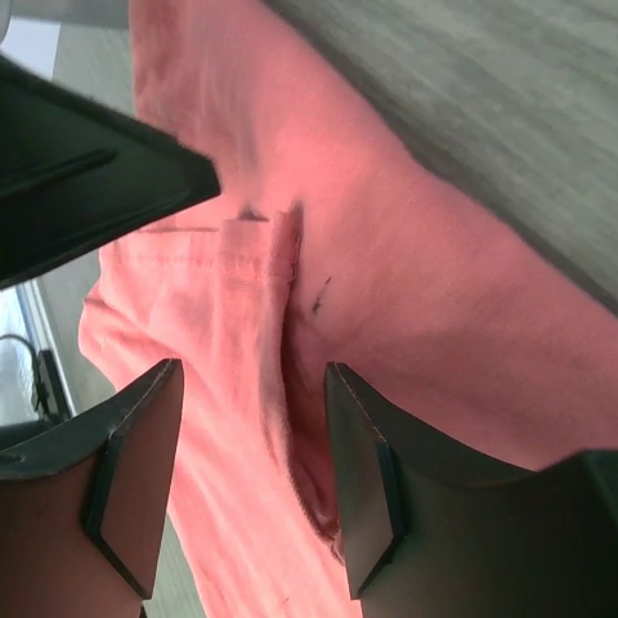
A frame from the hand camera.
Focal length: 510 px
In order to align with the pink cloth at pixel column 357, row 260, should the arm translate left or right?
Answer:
right
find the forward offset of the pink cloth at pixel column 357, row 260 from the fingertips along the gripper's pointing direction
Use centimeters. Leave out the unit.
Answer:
1.8
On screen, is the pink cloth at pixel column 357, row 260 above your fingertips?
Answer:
yes
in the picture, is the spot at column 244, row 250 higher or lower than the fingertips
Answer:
higher
